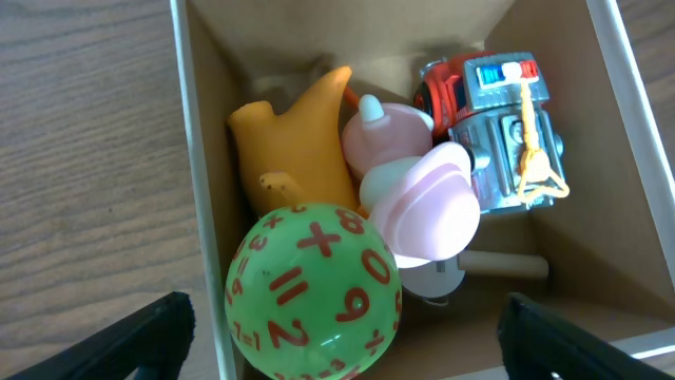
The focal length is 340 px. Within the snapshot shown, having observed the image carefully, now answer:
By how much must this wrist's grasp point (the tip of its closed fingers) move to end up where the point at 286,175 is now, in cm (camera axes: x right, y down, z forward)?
(-2.4, -4.1, 6.6)

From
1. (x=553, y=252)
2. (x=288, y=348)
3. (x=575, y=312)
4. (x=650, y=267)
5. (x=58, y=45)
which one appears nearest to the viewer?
(x=288, y=348)

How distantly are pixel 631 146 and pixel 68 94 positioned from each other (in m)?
0.334

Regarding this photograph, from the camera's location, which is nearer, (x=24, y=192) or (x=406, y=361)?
(x=406, y=361)

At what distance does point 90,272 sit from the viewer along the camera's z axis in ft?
0.729

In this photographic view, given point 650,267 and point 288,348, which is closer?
point 288,348

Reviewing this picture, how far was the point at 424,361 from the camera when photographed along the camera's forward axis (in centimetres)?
15.7

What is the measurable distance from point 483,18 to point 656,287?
17.7 centimetres

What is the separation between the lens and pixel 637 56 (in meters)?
0.253

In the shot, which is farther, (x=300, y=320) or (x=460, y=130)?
(x=460, y=130)

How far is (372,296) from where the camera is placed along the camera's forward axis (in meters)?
0.098

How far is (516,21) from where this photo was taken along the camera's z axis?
0.209 metres

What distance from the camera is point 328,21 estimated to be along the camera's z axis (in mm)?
196

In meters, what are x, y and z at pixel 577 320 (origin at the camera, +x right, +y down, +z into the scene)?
(0.117, 0.064, 0.167)

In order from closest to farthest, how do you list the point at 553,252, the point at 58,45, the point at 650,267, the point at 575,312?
the point at 650,267 < the point at 575,312 < the point at 553,252 < the point at 58,45

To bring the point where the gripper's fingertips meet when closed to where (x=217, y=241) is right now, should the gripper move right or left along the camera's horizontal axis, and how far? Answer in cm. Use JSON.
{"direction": "left", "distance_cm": 4.6}

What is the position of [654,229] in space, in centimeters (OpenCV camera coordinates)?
(13.3, 1.6, 14.3)

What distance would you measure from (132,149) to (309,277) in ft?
0.655

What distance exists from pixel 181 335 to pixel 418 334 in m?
0.147

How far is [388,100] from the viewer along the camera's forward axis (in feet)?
0.795

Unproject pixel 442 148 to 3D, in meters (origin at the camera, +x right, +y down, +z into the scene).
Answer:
(0.048, -0.020, 0.160)

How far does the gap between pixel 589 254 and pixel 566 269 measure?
24 millimetres

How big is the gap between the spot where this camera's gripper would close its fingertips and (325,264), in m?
0.013

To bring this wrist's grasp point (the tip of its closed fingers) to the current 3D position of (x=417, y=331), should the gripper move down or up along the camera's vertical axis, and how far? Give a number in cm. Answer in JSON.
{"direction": "down", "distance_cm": 5.1}

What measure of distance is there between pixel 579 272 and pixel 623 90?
10.4cm

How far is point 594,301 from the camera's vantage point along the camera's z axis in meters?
0.186

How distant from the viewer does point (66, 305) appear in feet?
0.719
